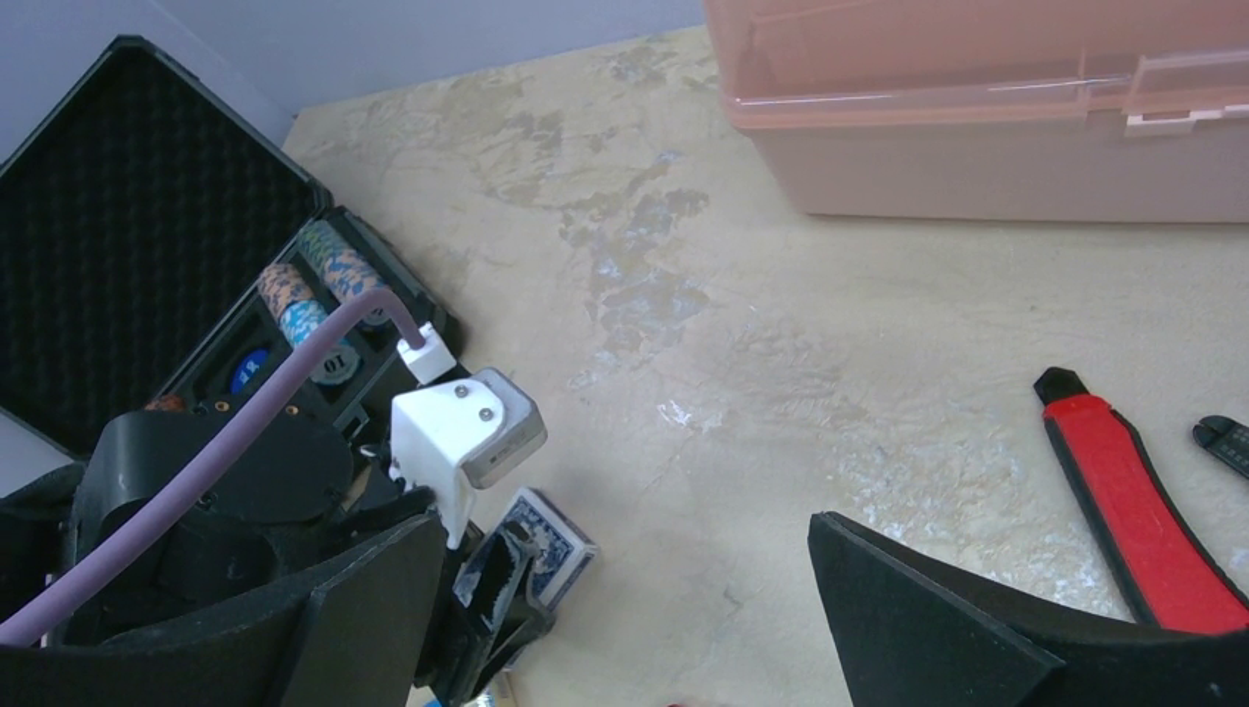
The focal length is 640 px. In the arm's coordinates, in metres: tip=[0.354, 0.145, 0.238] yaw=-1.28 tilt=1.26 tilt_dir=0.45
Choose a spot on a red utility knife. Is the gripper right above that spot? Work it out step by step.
Red utility knife: pixel (1181, 595)
Going straight down, the gripper lands at: (821, 616)
Error right in the picture ≈ 0.147 m
Error up in the picture ≈ -0.003 m
Picture right, in the arm's axes = (cos(yaw), sin(yaw)) = (cos(-1.28), sin(-1.28)) = (0.287, -0.958)
Picture up, in the arm's axes = (-sin(yaw), cos(yaw)) = (0.958, 0.287)
Move = error right × picture right + error up × picture up = 0.147 × (0.287, -0.958) + (-0.003) × (0.958, 0.287) = (0.039, -0.142) m
Target = tip + move = (0.354, 0.145) + (0.039, -0.142) = (0.393, 0.003) m
Length of the move = √(0.039² + (-0.142)²) = 0.147 m
Lined up (within 0.02 m)? 0.147 ≥ 0.02, so no
